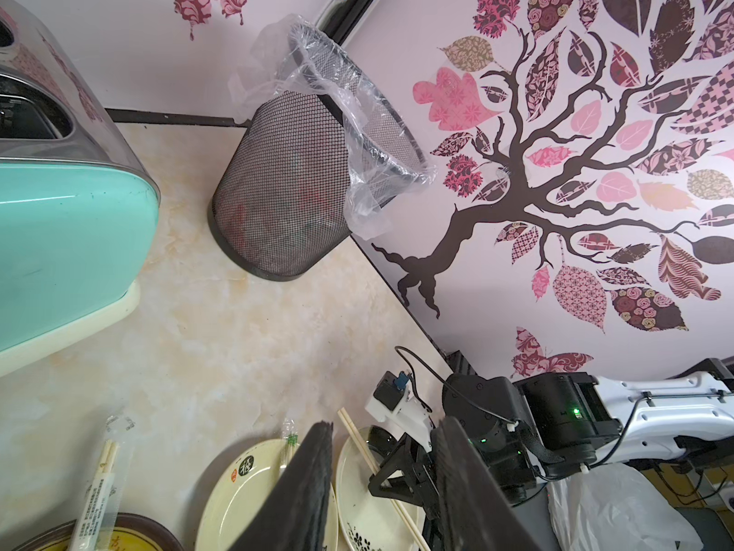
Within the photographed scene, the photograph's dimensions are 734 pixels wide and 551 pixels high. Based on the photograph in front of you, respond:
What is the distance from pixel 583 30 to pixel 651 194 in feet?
1.024

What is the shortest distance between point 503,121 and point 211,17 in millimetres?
550

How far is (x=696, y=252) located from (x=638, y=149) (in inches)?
8.77

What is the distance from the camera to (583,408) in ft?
1.064

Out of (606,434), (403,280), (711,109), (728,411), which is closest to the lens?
(606,434)

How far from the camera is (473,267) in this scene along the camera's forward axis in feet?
2.427

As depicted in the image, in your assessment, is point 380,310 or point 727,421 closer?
point 727,421

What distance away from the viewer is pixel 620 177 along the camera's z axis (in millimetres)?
569

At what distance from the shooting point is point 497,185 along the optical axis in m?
0.658

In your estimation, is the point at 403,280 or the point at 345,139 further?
the point at 403,280

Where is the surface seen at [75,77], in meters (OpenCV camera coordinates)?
(-0.203, -0.130, 0.221)

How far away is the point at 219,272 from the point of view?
1.445 ft

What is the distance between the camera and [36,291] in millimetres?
207

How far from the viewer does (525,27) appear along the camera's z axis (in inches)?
21.60

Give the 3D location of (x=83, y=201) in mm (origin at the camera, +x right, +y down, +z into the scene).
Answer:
(-162, -40, 183)

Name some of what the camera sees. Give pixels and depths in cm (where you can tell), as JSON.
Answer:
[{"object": "clear liner", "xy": [362, 173]}, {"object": "mint toaster", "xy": [33, 238], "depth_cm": 17.5}]

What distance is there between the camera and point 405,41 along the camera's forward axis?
633 millimetres

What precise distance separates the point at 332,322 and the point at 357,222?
194mm
